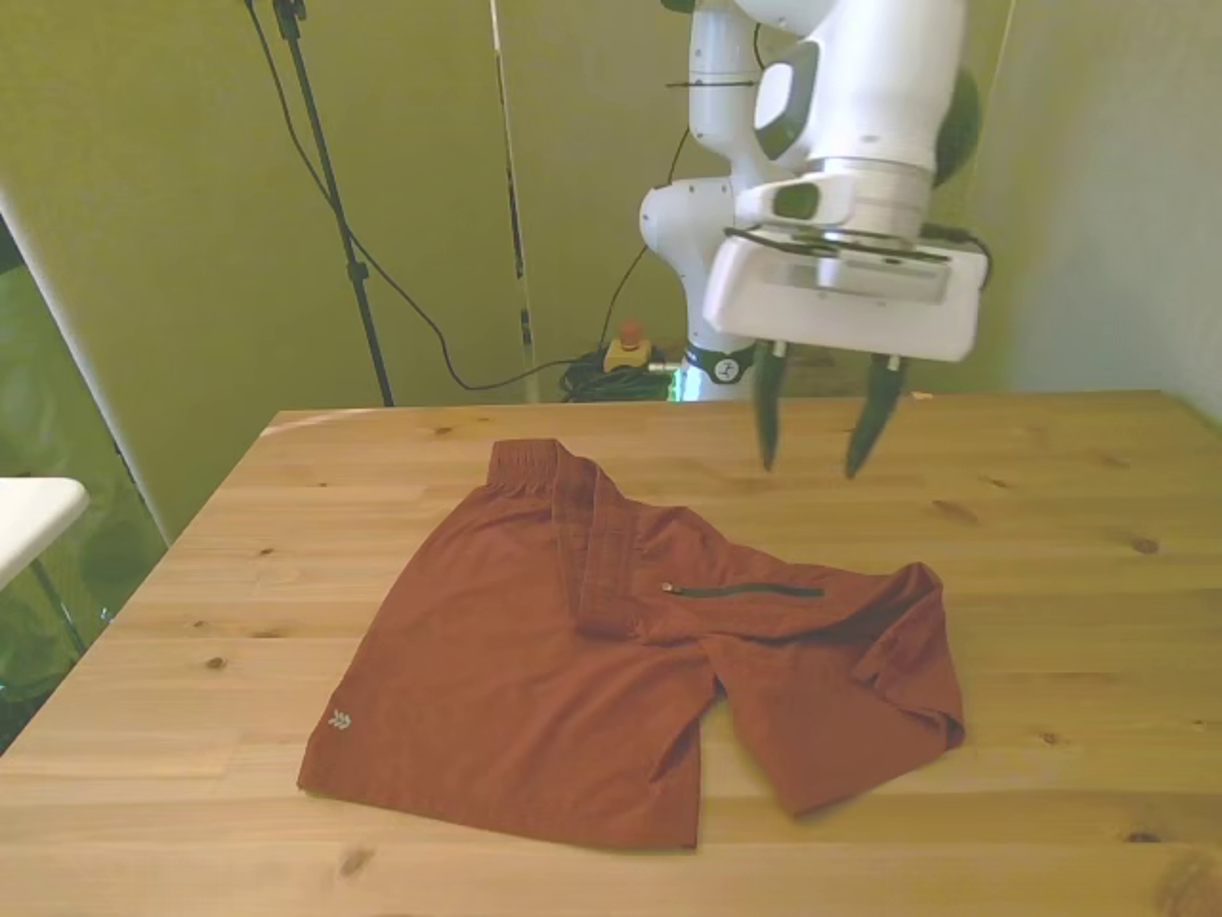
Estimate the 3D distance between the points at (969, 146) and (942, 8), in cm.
14.1
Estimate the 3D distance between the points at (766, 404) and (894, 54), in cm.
23.9
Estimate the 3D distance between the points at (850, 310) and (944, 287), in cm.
7.1
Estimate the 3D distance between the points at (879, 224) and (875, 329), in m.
0.078
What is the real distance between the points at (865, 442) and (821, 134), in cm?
22.3
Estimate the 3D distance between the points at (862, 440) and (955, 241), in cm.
15.8
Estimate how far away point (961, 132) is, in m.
0.570
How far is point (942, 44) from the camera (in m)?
0.474
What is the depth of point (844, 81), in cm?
48.4
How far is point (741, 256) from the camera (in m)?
0.513
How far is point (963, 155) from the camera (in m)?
0.585
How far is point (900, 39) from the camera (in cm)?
46.6
